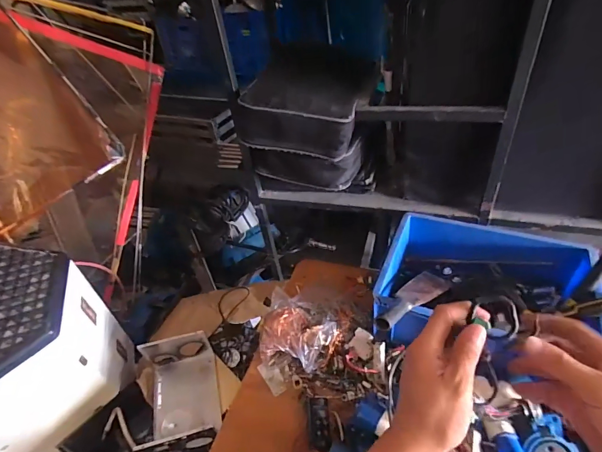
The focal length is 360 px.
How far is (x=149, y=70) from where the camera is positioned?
1.349 meters

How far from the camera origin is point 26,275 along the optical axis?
1006 millimetres

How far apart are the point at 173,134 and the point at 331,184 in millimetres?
1108

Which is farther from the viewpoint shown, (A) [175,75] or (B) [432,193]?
(A) [175,75]

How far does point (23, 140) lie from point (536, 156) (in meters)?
1.783

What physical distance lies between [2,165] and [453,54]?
5.125ft

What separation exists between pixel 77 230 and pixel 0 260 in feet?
1.723

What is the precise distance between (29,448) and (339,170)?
3.866 feet

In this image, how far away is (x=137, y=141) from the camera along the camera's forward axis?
1405 mm

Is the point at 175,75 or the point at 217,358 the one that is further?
the point at 175,75

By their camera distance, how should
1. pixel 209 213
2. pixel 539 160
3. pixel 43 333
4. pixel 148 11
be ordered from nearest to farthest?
pixel 43 333 < pixel 539 160 < pixel 209 213 < pixel 148 11

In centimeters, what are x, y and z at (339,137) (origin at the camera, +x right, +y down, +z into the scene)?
(10.4, -23.7, 95.5)

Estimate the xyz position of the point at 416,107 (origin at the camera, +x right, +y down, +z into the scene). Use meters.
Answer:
(0.294, -0.302, 0.906)

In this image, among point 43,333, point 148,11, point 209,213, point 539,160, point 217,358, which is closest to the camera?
point 43,333

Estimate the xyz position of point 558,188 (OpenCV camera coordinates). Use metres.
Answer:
(0.780, -0.113, 1.077)

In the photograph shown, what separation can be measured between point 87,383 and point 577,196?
5.116 feet

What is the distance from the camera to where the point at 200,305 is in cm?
147.8

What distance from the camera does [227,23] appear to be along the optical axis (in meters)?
2.054

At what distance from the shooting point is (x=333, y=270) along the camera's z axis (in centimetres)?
119.7

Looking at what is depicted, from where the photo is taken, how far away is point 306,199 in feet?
4.000

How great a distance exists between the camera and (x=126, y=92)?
1368mm

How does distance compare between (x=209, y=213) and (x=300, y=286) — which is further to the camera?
(x=209, y=213)

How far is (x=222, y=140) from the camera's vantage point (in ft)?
6.048
